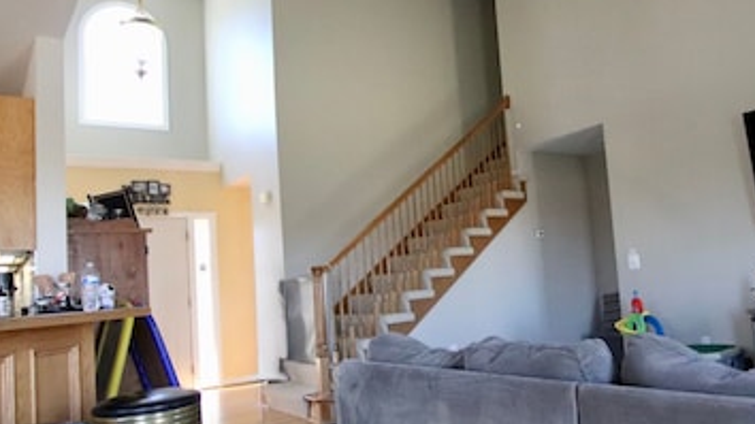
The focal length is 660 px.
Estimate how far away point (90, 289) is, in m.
3.398
